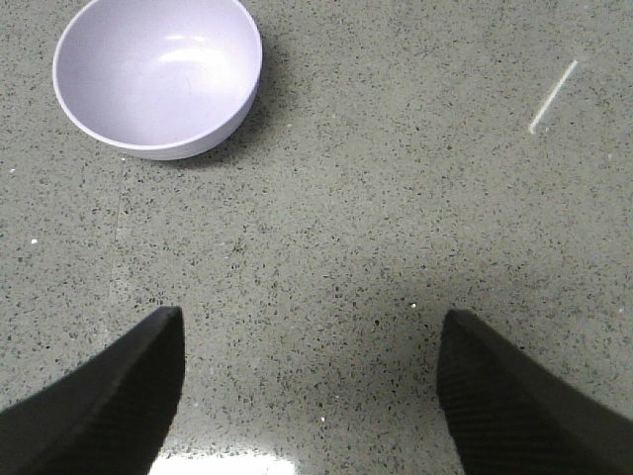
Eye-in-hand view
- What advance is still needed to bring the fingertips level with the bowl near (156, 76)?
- Looks like 11.2 inches.
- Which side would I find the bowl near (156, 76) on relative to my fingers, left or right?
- Easy: left.
